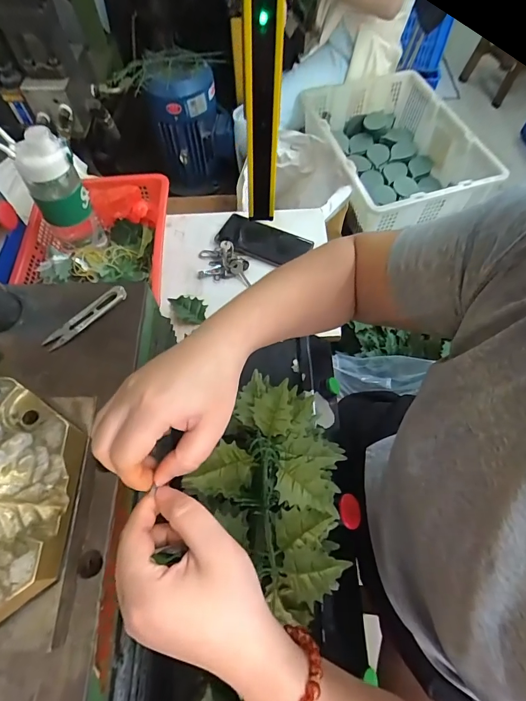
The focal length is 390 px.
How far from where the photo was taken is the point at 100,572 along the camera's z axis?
1.059 ft

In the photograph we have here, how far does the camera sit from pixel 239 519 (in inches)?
16.30

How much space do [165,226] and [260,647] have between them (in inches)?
26.12

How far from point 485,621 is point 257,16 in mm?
432

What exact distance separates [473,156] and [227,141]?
0.656 meters

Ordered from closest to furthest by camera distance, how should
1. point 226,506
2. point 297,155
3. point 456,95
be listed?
point 226,506 < point 297,155 < point 456,95

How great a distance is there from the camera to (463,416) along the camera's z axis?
0.843 feet

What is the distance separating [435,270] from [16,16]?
103.9 cm

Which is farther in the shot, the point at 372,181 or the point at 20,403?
the point at 372,181

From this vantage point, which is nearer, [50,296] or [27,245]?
[50,296]

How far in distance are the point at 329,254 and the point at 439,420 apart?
18.2 centimetres

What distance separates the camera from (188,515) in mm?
240

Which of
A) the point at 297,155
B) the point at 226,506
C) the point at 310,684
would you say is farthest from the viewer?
the point at 297,155

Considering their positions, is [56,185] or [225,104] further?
[225,104]

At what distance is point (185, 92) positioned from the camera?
101.9cm

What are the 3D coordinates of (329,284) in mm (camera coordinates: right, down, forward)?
(60, -59, 347)

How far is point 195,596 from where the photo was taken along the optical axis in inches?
8.44

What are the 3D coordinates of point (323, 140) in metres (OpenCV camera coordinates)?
(0.155, -0.539, 0.991)

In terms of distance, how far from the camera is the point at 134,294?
0.461m

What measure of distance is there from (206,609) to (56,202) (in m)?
0.594

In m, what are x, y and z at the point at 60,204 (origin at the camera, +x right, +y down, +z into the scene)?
(-0.309, -0.223, 0.588)

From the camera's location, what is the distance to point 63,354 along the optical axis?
41.4cm

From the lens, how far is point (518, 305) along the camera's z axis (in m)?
0.225
